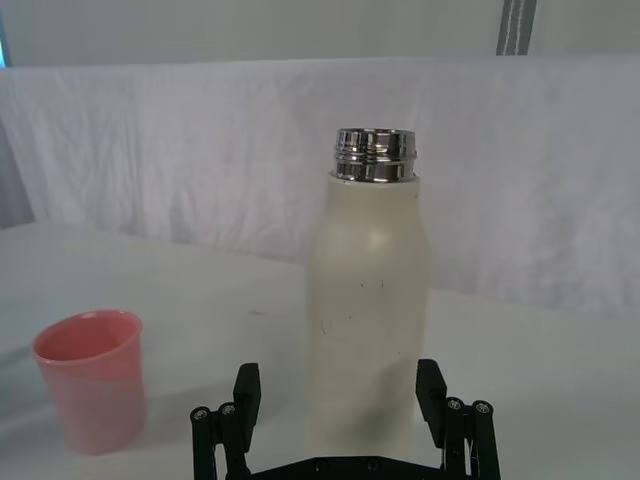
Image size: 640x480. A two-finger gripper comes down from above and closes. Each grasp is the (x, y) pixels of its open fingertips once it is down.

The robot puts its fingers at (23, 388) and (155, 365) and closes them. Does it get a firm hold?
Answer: Yes

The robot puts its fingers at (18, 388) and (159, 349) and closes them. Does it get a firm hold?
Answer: Yes

